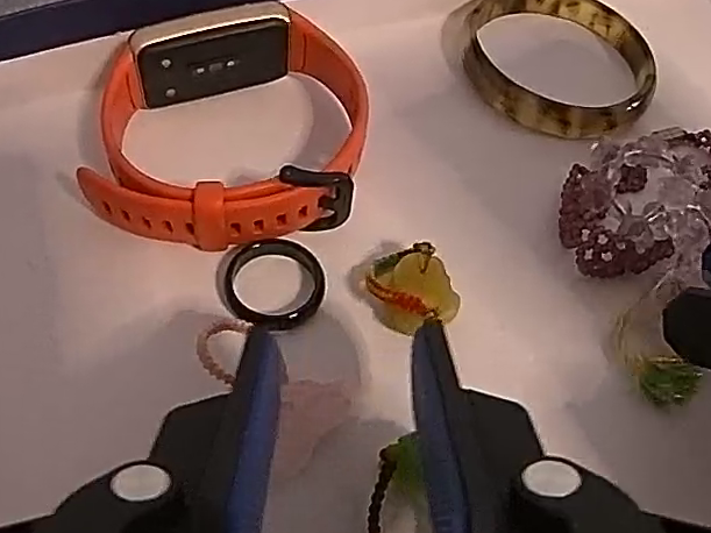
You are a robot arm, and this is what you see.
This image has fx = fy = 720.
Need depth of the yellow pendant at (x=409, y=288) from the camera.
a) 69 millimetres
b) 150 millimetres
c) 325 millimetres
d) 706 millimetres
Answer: b) 150 millimetres
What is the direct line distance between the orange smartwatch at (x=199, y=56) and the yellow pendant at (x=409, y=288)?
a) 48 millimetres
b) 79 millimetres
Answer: b) 79 millimetres
